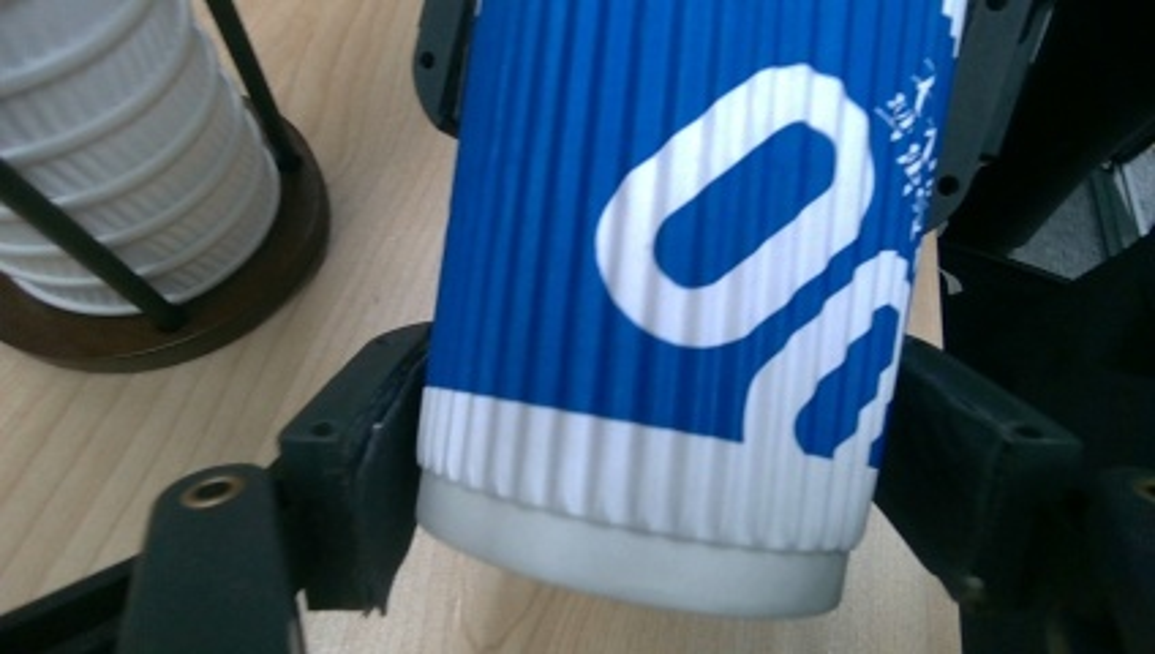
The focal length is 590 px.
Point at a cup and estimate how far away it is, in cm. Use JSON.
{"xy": [698, 153], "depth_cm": 5.8}
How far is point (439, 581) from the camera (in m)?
0.156
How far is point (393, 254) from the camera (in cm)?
20.1
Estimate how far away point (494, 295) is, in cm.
6.3
